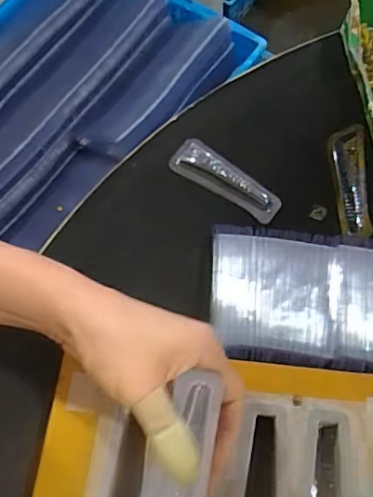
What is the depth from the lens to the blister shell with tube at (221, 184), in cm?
45.5
